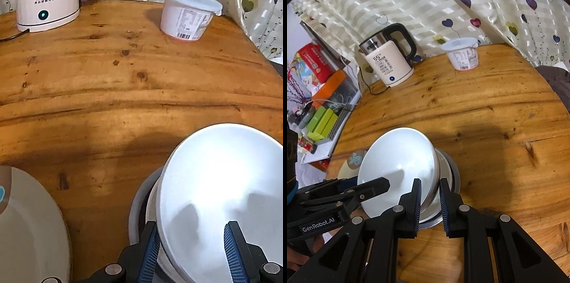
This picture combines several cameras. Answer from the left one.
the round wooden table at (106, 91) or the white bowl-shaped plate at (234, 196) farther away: round wooden table
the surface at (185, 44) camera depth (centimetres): 39.2
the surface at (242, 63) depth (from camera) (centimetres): 39.5
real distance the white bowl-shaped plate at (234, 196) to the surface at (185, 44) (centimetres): 33.6
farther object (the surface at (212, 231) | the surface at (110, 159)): surface at (110, 159)
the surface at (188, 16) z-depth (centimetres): 34.7
